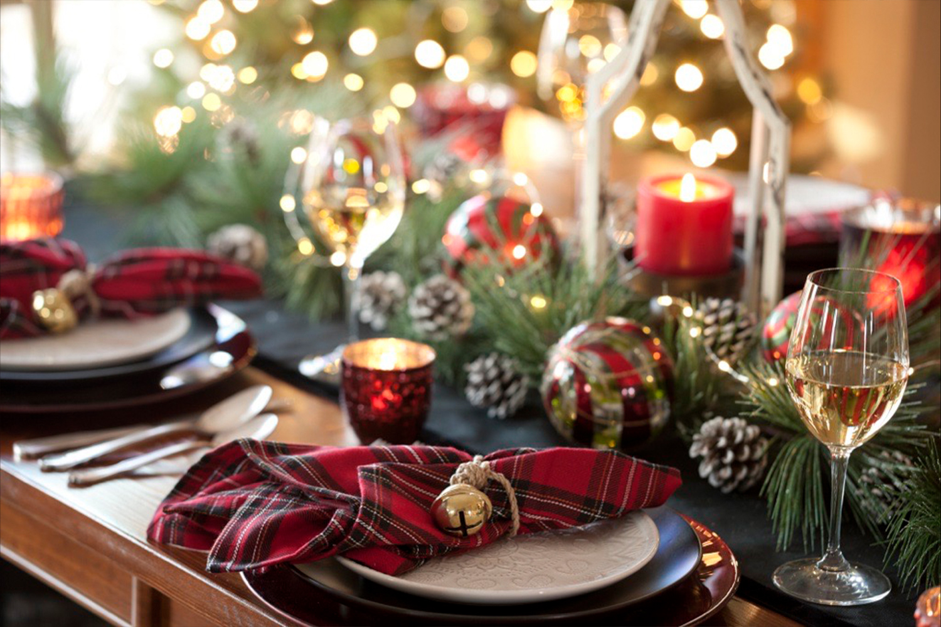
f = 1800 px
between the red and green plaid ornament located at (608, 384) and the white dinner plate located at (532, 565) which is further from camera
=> red and green plaid ornament
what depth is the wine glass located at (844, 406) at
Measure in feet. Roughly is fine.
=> 3
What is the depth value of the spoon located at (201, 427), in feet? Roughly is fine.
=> 4
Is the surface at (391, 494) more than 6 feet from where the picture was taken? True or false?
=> false
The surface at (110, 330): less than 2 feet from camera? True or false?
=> false
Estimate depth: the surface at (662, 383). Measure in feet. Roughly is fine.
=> 4
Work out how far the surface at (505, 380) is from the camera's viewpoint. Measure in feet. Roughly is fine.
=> 4
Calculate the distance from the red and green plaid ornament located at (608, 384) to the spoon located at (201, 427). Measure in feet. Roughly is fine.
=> 1
